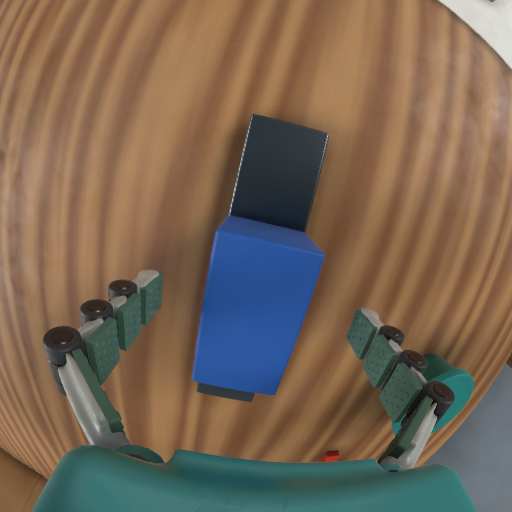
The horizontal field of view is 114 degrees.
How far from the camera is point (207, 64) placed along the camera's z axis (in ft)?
0.465

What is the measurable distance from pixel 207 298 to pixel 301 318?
46 millimetres

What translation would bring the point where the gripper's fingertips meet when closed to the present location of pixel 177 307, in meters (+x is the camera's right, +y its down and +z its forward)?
(-0.064, 0.009, 0.046)

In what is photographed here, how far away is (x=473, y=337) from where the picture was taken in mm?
208

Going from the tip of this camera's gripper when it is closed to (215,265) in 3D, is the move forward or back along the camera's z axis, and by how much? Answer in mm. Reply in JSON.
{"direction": "back", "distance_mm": 33}

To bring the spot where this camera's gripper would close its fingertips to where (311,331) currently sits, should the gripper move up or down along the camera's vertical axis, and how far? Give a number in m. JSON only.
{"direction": "down", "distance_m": 0.030}

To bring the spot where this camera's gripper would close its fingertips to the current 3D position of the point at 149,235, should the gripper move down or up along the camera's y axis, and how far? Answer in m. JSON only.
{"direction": "up", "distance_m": 0.046}

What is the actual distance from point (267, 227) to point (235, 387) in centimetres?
9.3

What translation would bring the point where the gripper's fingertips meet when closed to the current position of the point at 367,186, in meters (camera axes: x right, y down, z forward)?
(0.077, -0.080, 0.020)

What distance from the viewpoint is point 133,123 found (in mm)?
153

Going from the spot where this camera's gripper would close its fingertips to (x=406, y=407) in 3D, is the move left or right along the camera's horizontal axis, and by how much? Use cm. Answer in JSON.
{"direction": "right", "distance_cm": 6.0}

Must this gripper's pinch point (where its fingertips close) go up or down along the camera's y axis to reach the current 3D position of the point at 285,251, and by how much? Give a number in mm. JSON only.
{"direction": "up", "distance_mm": 33}

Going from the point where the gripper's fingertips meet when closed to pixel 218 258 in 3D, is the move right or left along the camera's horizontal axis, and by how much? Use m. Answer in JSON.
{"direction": "left", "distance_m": 0.019}

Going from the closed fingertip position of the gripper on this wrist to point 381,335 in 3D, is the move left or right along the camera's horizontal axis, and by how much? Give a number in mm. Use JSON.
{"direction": "right", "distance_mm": 62}

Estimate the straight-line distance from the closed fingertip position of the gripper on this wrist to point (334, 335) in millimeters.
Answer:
90

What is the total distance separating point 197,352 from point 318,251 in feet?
0.263

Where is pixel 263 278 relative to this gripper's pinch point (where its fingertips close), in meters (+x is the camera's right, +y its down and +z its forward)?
(0.001, -0.021, -0.032)

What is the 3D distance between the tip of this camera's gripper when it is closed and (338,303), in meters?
0.077

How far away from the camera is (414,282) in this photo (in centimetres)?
18.7

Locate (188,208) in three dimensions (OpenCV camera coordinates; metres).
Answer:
(-0.046, -0.033, 0.171)
